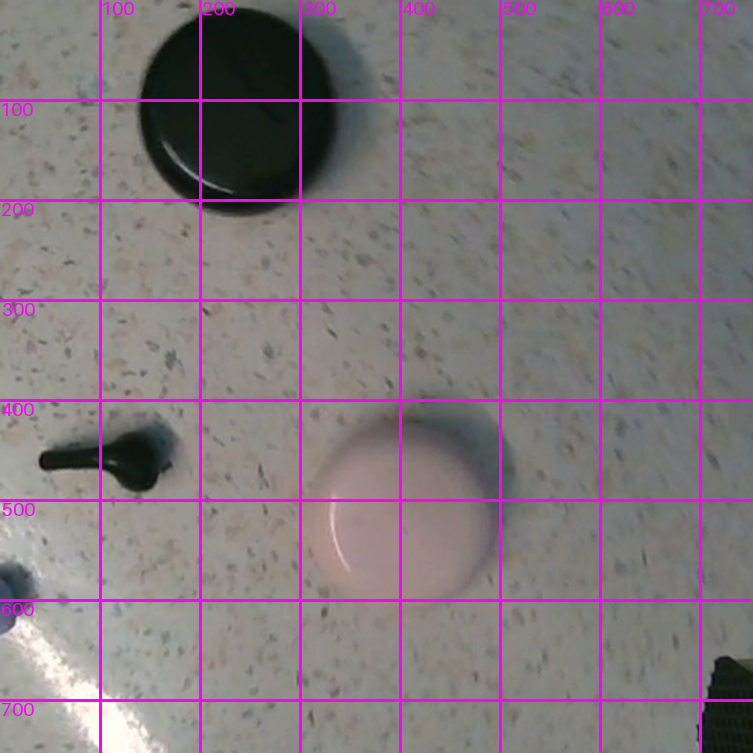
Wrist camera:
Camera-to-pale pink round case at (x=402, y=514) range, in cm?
20.2 centimetres
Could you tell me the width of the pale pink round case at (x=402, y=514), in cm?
4.6 centimetres
